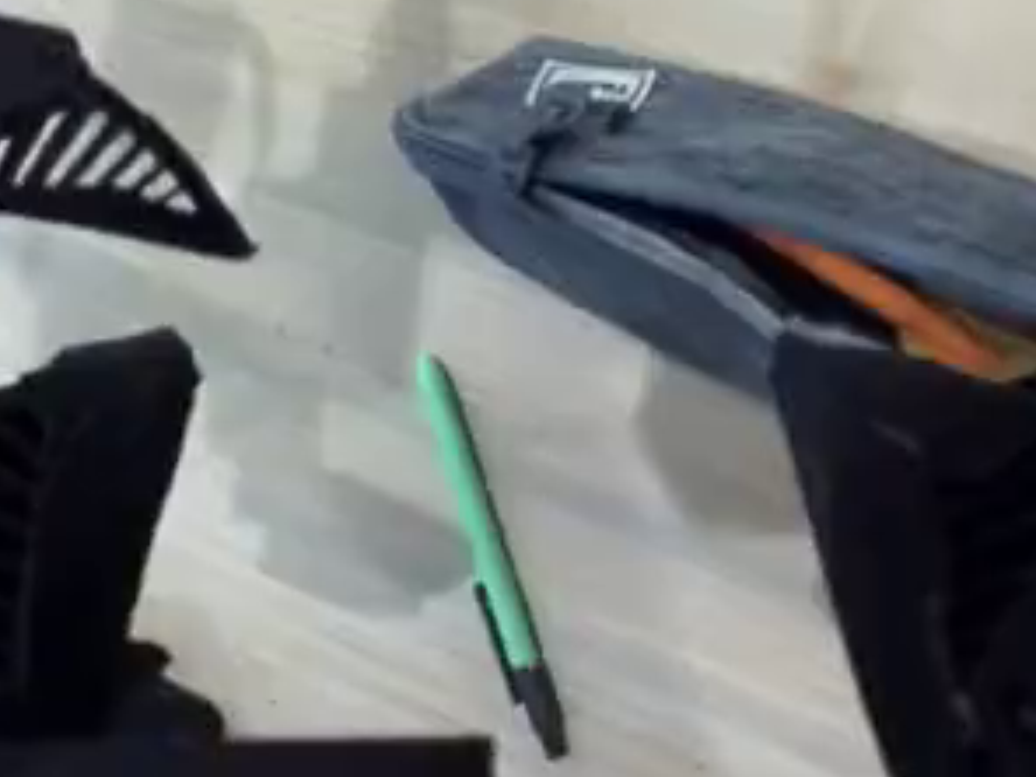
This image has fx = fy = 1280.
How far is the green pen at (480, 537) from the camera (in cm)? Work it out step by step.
Physical size ≈ 14.6 cm
Opposite edges: (420, 355), (554, 757)
Size in the image = √((554 - 420)² + (757 - 355)²) = 424 px
Depth = focal length · physical size / size in the image = 1280 · 14.6 / 424 = 44.1 cm
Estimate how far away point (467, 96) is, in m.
0.395
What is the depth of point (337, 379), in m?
0.479
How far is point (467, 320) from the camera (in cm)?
45.9
